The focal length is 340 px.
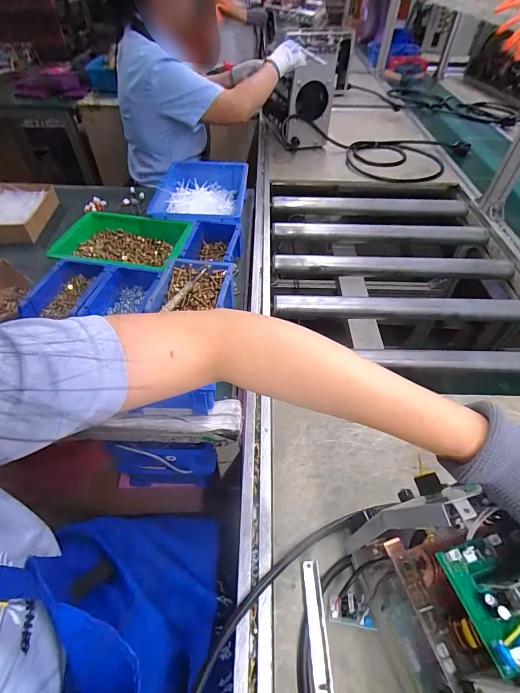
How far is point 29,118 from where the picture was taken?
1896mm

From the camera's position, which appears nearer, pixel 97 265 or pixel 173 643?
pixel 173 643

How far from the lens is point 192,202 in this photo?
84.9cm

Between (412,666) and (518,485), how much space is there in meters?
0.25

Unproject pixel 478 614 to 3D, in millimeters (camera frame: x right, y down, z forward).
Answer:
(148, 181, 230)

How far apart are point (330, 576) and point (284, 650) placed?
3.32 inches

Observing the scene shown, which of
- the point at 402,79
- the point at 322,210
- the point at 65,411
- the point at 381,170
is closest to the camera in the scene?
the point at 65,411

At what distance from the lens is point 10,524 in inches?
9.39

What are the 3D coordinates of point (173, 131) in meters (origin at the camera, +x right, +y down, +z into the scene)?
(-0.273, -0.677, 1.075)

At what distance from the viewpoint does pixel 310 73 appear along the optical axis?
111.1 centimetres

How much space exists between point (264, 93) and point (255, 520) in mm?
1128

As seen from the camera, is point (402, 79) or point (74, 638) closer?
point (74, 638)

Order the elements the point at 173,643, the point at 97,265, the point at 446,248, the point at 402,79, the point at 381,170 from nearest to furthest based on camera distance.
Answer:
the point at 173,643 → the point at 97,265 → the point at 446,248 → the point at 381,170 → the point at 402,79

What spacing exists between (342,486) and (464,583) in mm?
229

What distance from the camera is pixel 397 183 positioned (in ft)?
3.57

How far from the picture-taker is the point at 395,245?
3.158 feet

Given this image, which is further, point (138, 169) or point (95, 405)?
point (138, 169)

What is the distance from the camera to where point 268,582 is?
0.39 meters

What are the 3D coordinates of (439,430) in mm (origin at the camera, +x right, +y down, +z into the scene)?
(120, 56, 227)

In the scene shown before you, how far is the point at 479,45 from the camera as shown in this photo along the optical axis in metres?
1.87

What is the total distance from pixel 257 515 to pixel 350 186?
1030 millimetres

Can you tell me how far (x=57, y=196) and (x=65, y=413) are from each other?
990mm

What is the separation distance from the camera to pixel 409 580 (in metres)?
0.32
